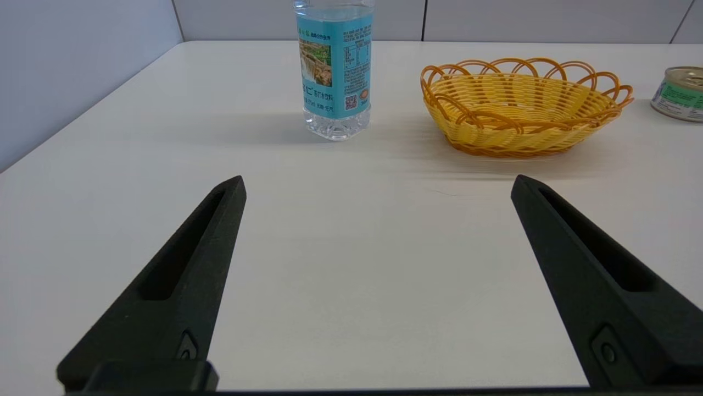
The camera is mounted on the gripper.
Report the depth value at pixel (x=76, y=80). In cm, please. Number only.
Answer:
38.9
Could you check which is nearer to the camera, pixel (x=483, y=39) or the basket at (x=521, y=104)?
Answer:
basket at (x=521, y=104)
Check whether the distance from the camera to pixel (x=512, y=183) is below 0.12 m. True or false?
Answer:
false
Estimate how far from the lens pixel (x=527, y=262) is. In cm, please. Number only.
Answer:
22.8
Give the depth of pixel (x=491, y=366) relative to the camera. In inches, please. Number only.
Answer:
6.9
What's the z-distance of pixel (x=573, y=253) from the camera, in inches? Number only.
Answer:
3.5
